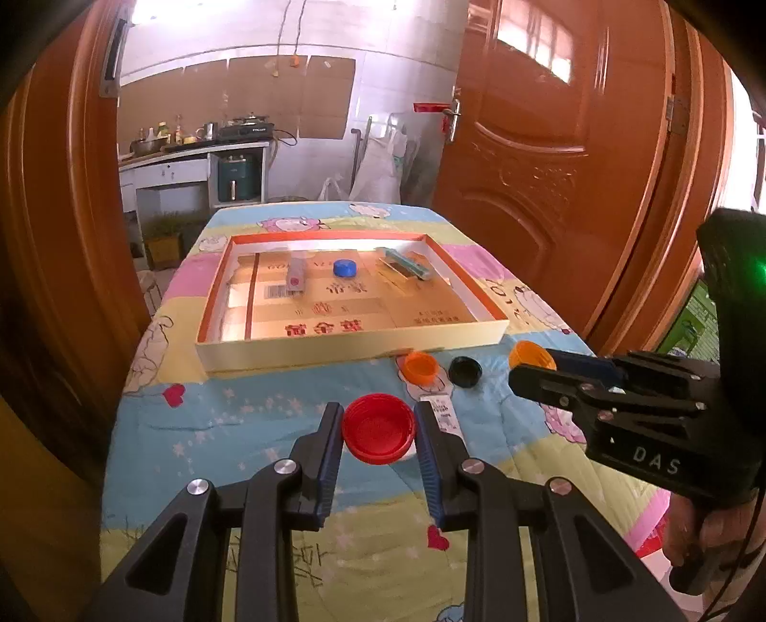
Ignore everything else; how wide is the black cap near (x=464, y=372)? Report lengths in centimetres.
3.0

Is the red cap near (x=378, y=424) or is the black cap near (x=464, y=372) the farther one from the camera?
black cap

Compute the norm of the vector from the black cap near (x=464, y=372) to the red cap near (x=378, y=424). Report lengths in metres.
0.155

